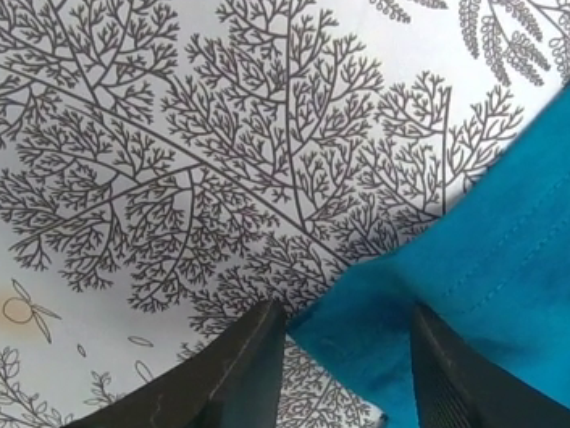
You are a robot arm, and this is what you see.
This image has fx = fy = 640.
<question>Range to pixel column 173, row 259 in centimeters? No need to be exact.</question>
<answer>15</answer>
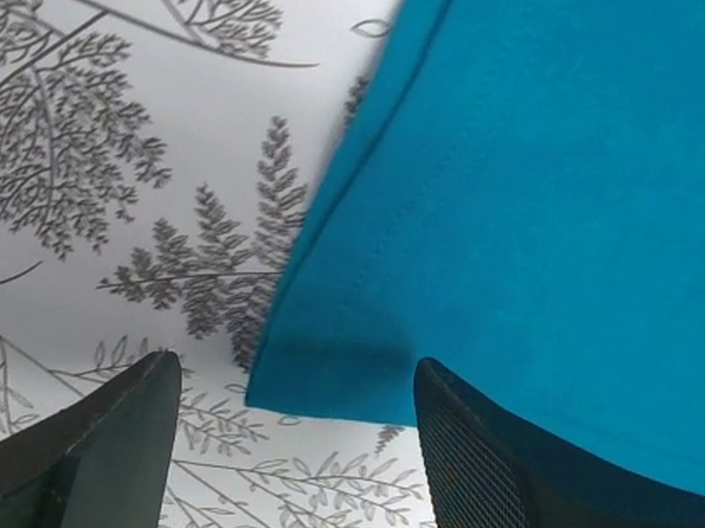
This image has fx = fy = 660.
<question>Range to pixel column 83, row 231 in centimeters? No need to be exact.</question>
<answer>14</answer>
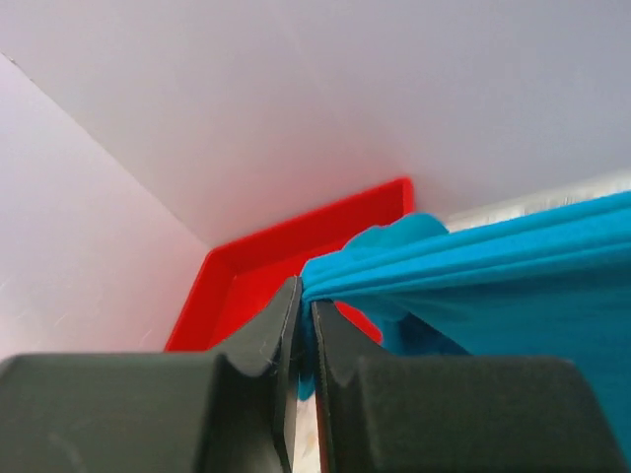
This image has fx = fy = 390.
<question>Range to pixel column 587, row 42 in centimeters? No need to be exact.</question>
<answer>41</answer>
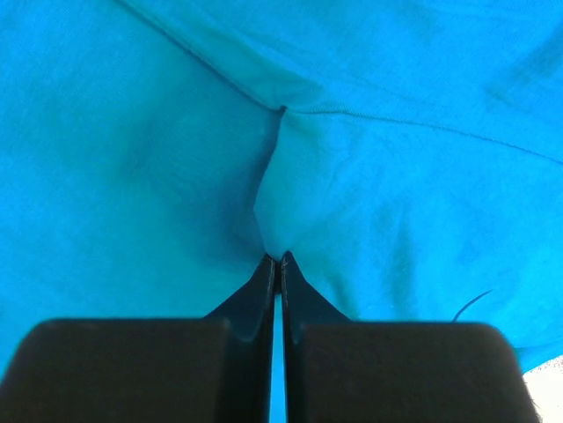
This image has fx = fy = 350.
<question>Range to pixel column 358, row 104 in centimeters? No need to be exact.</question>
<answer>11</answer>
